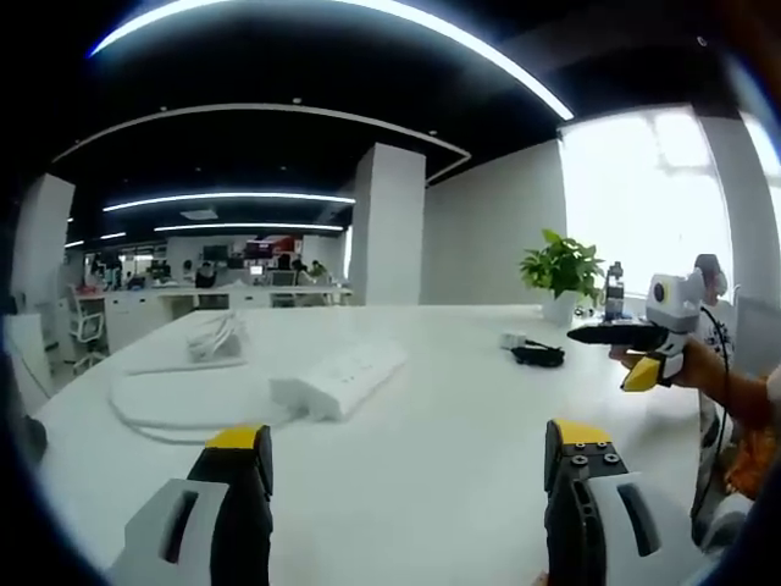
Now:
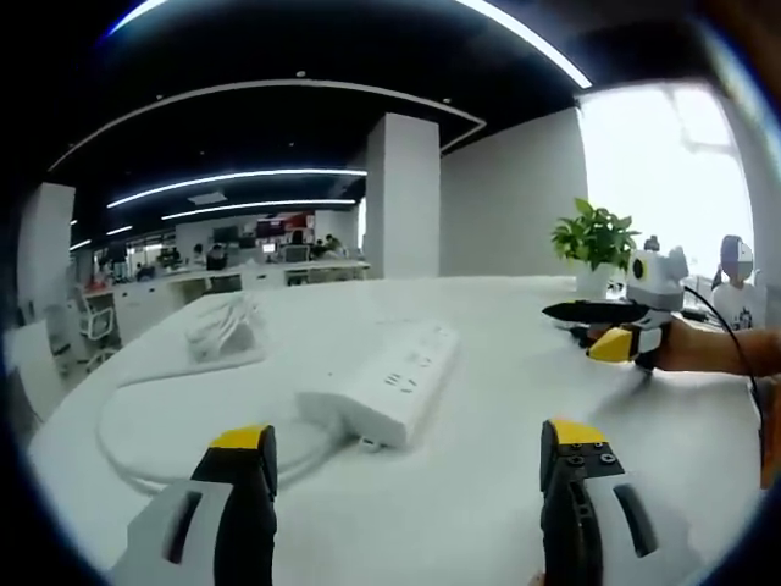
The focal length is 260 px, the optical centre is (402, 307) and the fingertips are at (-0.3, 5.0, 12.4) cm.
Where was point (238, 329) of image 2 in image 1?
[229, 338]
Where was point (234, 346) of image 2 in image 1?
[224, 351]
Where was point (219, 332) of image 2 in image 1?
[213, 340]
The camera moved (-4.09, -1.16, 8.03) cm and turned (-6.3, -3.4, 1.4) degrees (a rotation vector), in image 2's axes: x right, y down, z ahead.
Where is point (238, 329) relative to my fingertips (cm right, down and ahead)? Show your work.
Same point in image 1: (229, 338)
Lens distortion: too large to triangulate
Depth by eye ≈ 28.1 cm
Right of the camera ≈ -20.8 cm
Down from the camera ≈ 2.7 cm
Offset = (right, down, depth) - fingertips = (-20.8, 2.7, 28.1) - (-0.3, 5.0, 12.4) = (-20.5, -2.3, 15.7) cm
Would the fingertips close on that exact spot? no
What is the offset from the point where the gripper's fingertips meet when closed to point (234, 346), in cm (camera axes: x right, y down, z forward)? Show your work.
Same point in image 1: (224, 351)
Lens distortion: too large to triangulate
Depth by eye ≈ 28.0 cm
Right of the camera ≈ -21.5 cm
Down from the camera ≈ 4.9 cm
Offset = (right, down, depth) - fingertips = (-21.5, 4.9, 28.0) - (-0.3, 5.0, 12.4) = (-21.2, -0.1, 15.6) cm
Would the fingertips close on that exact spot? no
